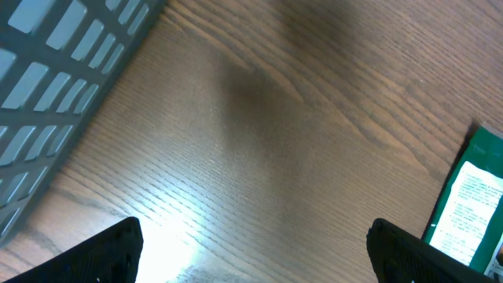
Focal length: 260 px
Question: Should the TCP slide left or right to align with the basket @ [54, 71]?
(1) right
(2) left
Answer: 2

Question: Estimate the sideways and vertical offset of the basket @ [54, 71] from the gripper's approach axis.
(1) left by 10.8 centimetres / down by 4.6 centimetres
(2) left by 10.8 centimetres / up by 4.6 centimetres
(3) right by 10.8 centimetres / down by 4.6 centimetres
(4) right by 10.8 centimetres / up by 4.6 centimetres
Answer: 2

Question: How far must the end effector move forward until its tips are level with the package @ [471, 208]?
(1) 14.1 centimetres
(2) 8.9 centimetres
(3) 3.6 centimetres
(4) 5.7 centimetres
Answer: 1

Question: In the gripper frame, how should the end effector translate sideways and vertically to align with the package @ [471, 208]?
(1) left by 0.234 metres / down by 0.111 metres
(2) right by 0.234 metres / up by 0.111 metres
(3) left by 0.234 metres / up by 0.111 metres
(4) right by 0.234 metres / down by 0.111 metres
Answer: 4

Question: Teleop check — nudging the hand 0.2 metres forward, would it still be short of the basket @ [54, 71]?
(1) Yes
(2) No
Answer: 2

